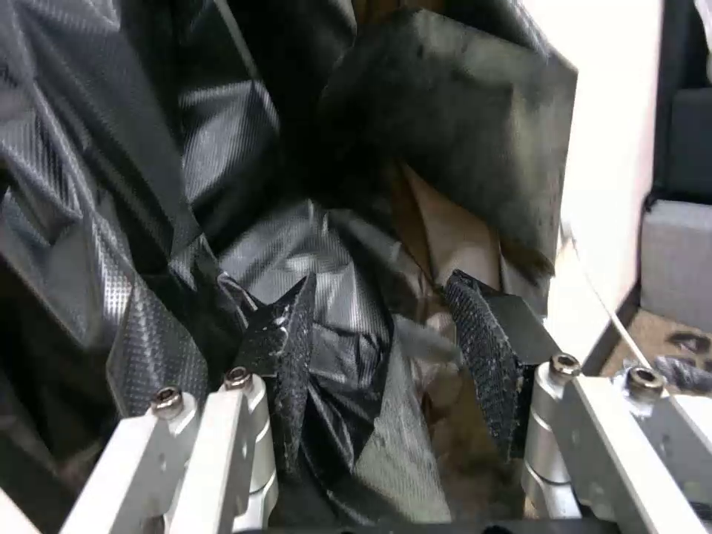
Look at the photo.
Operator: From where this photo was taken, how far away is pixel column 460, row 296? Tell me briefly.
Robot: Somewhere near 4.8 inches.
